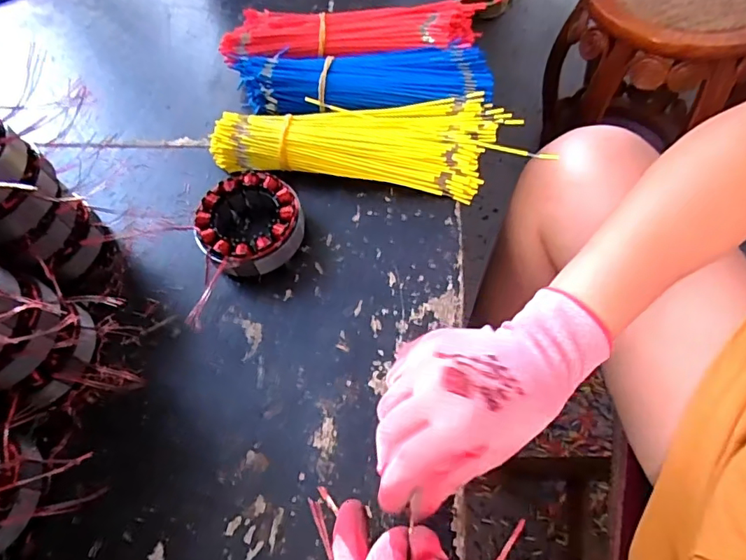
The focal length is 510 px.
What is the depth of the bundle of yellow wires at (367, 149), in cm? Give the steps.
Edges: (207, 146), (523, 124)
True span ≈ 29.4 cm
Span in pixels = √((523 − 207)² + (146 − 124)²) = 317 px
Depth = focal length × true span ÷ span in pixels = 510 × 29.4 ÷ 317 = 47.3 cm
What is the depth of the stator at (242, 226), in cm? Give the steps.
Edges: (194, 225), (304, 225)
True span ≈ 9.4 cm
Span in pixels = 304 − 194 = 110 px
Depth = focal length × true span ÷ span in pixels = 510 × 9.4 ÷ 110 = 43.6 cm
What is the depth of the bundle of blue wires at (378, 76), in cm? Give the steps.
Edges: (240, 86), (493, 76)
True span ≈ 25.1 cm
Span in pixels = √((493 − 240)² + (86 − 76)²) = 253 px
Depth = focal length × true span ÷ span in pixels = 510 × 25.1 ÷ 253 = 50.6 cm
